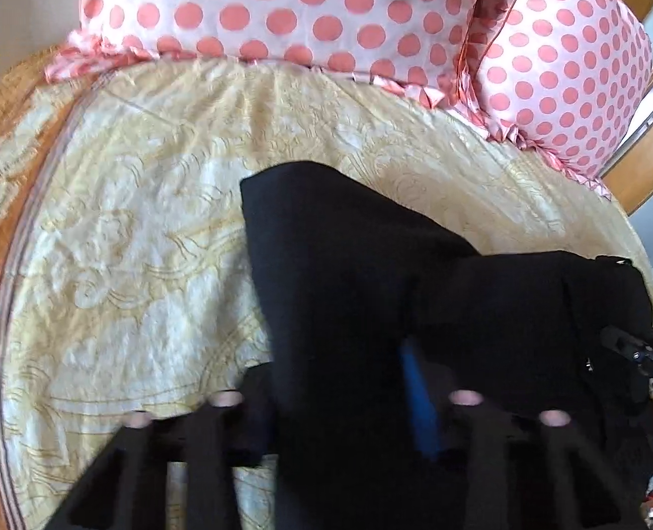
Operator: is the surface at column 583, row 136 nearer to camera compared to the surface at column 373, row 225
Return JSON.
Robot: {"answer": false}
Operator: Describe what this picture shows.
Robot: A piece of black fabric lies on a bed with a shiny patterned cover and pink polka-dot pillows, with dark gripper fingers in the foreground.
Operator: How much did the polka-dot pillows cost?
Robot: Can't tell from the photo
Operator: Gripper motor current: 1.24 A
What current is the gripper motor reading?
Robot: 1.24 A
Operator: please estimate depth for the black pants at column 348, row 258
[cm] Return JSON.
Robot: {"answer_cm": 11.7}
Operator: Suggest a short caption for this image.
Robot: Black cloth on a patterned bed
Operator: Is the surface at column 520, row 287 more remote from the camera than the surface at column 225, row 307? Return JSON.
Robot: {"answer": true}
